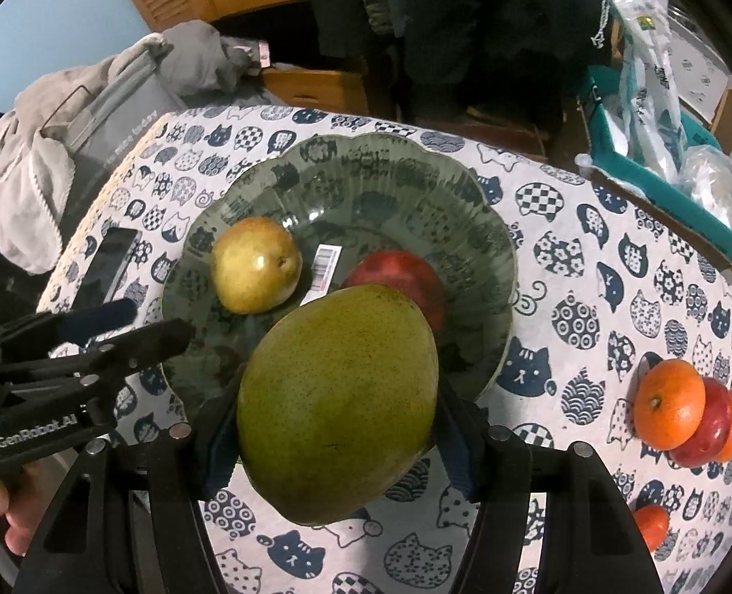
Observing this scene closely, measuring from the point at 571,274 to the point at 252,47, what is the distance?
912mm

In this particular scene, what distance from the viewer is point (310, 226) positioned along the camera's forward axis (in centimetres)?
25.6

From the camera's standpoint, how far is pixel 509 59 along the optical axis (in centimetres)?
35.4

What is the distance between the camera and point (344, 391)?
0.232ft

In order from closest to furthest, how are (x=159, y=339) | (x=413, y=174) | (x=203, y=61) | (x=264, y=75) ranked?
1. (x=159, y=339)
2. (x=413, y=174)
3. (x=203, y=61)
4. (x=264, y=75)

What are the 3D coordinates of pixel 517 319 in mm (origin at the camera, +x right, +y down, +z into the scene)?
(97, 14, 179)

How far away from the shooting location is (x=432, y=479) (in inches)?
6.08

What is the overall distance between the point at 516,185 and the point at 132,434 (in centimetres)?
39.3

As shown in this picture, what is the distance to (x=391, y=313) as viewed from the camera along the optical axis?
0.284 ft

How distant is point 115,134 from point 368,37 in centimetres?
45.0

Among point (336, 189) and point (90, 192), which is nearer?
point (336, 189)

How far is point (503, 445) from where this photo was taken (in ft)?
0.227

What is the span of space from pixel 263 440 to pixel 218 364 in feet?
0.595

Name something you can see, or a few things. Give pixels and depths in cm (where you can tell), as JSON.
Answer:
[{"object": "big green mango", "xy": [338, 401], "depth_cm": 7.0}, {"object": "barcode sticker", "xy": [326, 266], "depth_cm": 23.9}, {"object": "dark green patterned plate", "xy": [378, 171], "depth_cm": 25.1}, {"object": "yellow pear", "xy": [256, 266], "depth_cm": 18.3}, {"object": "red apple", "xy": [710, 423]}]

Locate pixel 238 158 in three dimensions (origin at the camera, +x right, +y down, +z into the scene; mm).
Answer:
(-141, -156, 300)

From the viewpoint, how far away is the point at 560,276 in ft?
0.591

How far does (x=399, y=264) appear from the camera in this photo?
15.7 centimetres

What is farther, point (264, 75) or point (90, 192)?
point (264, 75)
